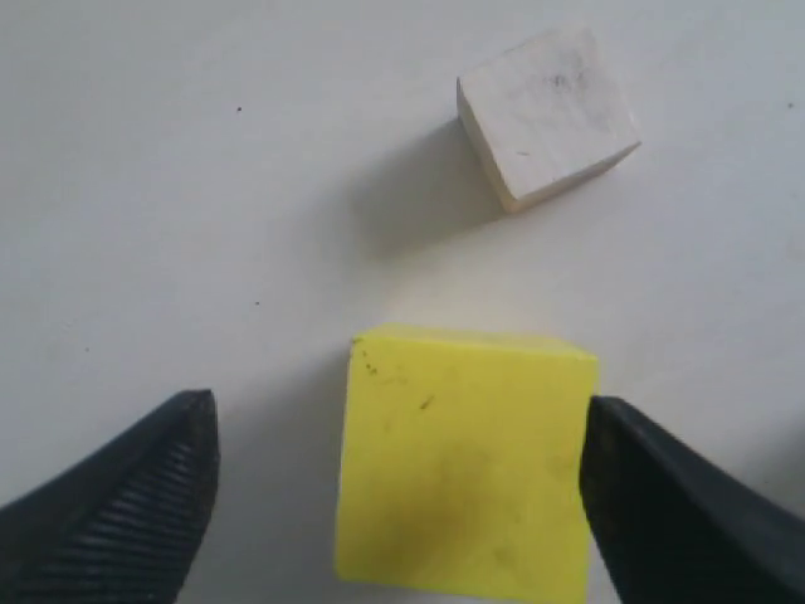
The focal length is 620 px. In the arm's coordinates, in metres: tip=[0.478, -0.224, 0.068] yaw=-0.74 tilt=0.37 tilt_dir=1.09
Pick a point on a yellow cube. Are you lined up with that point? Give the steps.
Yellow cube: pixel (459, 502)
Spot straight below the gripper: (418, 407)
Gap right in the picture ≈ 0.010 m
Gap up in the picture ≈ -0.022 m
Picture right, in the arm's axes = (cos(yaw), sin(yaw)) = (cos(-0.74), sin(-0.74)) = (0.738, -0.674)
Picture up, in the arm's axes = (-sin(yaw), cos(yaw)) = (0.674, 0.738)
Move = gap right × picture right + gap up × picture up = 0.010 × (0.738, -0.674) + (-0.022) × (0.674, 0.738) = (-0.007, -0.023) m
Target = tip + move = (0.478, -0.224) + (-0.007, -0.023) = (0.471, -0.247) m
Length of the move = √((-0.007)² + (-0.023)²) = 0.024 m
Lined up (within 0.02 m)? 0.024 ≥ 0.02, so no
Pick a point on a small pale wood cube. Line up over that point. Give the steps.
Small pale wood cube: pixel (544, 112)
Spot straight below the gripper: (418, 407)
Gap right in the picture ≈ 0.031 m
Gap up in the picture ≈ 0.076 m
Picture right, in the arm's axes = (cos(yaw), sin(yaw)) = (cos(-0.74), sin(-0.74)) = (0.738, -0.674)
Picture up, in the arm's axes = (-sin(yaw), cos(yaw)) = (0.674, 0.738)
Move = gap right × picture right + gap up × picture up = 0.031 × (0.738, -0.674) + 0.076 × (0.674, 0.738) = (0.074, 0.035) m
Target = tip + move = (0.478, -0.224) + (0.074, 0.035) = (0.552, -0.189) m
Length of the move = √(0.074² + 0.035²) = 0.082 m
Lined up already (within 0.02 m)? 0.082 ≥ 0.02, so no
